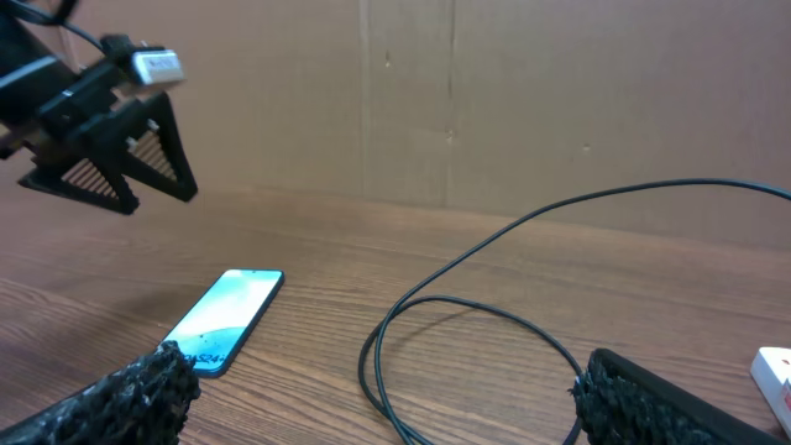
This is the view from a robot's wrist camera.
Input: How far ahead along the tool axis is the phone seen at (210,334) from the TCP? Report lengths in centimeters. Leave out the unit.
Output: 22.6
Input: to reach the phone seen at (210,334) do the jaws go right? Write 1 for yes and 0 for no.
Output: 0
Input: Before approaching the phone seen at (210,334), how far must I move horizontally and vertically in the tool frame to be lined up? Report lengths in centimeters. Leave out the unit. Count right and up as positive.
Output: [-17.3, -18.3]
